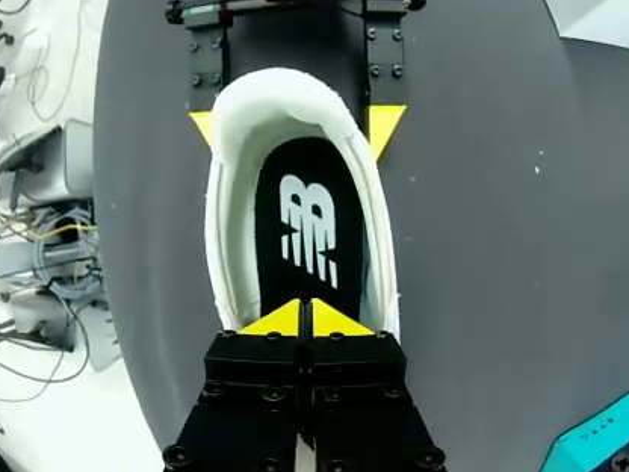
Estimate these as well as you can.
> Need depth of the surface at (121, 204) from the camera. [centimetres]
21.7 cm
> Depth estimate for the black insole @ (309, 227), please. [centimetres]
16.5 cm
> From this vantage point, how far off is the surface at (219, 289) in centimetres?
12.7 cm
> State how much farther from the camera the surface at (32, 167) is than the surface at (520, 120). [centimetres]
44.7 cm
